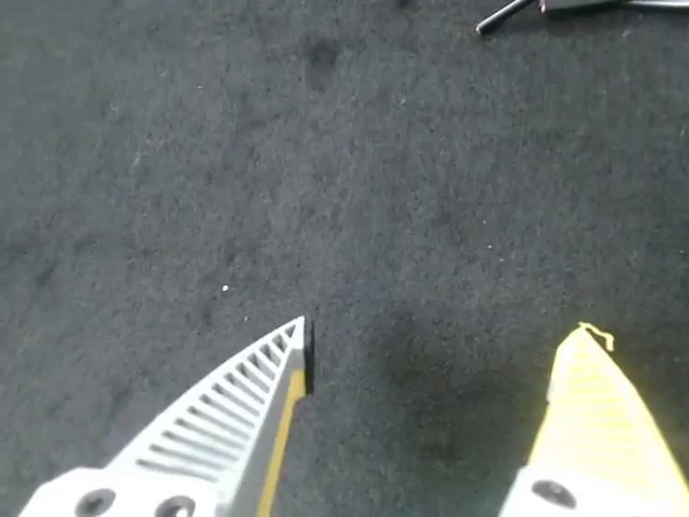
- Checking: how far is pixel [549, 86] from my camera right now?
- 15.4 centimeters
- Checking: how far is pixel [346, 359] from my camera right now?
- 14.7 centimeters
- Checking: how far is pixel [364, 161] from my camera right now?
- 16.1 centimeters
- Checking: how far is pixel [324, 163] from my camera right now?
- 16.4 centimeters
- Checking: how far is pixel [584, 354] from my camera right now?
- 10.6 centimeters
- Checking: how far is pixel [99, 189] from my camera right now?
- 18.1 centimeters
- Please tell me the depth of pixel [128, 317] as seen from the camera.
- 16.6 centimeters
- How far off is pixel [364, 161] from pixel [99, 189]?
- 9.8 centimeters
